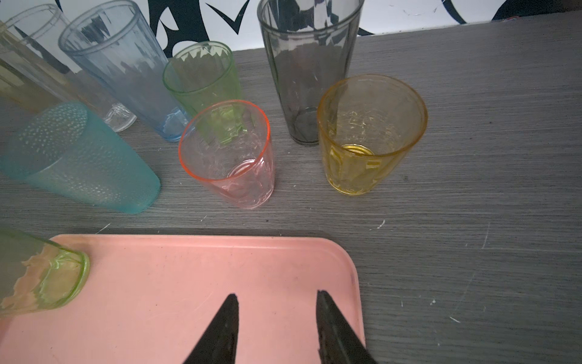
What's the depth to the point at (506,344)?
161 millimeters
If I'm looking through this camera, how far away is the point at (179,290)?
214 millimeters
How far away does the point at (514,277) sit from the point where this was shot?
178 millimeters
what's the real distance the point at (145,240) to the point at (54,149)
125 millimeters
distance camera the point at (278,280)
203 millimeters
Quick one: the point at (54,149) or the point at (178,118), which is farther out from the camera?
The point at (178,118)
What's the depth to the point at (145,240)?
243 millimeters
